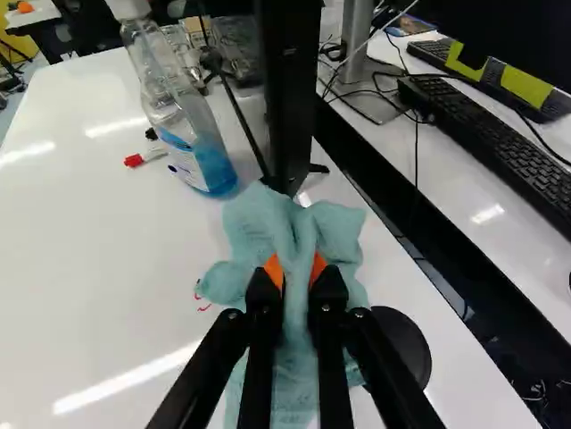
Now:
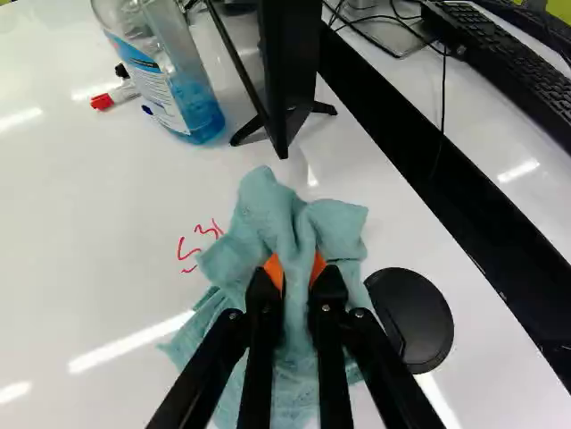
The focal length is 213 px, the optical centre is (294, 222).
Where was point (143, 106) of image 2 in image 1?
[169, 166]
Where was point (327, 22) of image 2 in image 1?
[321, 95]
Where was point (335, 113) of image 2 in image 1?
[327, 171]
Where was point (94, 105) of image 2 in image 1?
[126, 163]
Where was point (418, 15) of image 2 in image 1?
[396, 88]
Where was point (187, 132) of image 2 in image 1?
[206, 190]
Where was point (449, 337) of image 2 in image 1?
[427, 368]
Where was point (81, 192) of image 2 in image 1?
[113, 238]
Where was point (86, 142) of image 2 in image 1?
[118, 194]
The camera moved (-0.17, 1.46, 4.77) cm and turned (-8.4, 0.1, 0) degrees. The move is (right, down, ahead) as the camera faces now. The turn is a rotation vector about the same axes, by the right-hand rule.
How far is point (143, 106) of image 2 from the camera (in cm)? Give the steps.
Same point in image 1: (169, 166)
Lens distortion: small
With the camera's turn undone = (169, 166) rotated by (8.4, -0.1, 0) degrees = (162, 131)
Shift in y = 131 - 106 = 25 px
Pixels from centre = 131 - 222 = -91 px
Depth = (focal length * move down - pixels from centre * move ahead) / shift = (213 * 1.46 - (-91) * 4.77) / 25 = (310.98 - (-434.07)) / 25 = 745.05 / 25 = 29.8 cm
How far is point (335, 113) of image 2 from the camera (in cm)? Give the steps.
Same point in image 1: (327, 171)
Lens distortion: small
With the camera's turn undone = (327, 171) rotated by (8.4, -0.1, 0) degrees = (328, 137)
Shift in y = 137 - 113 = 24 px
Pixels from centre = 137 - 222 = -85 px
Depth = (focal length * move down - pixels from centre * move ahead) / shift = (213 * 1.46 - (-85) * 4.77) / 24 = (310.98 - (-405.45)) / 24 = 716.43 / 24 = 29.9 cm
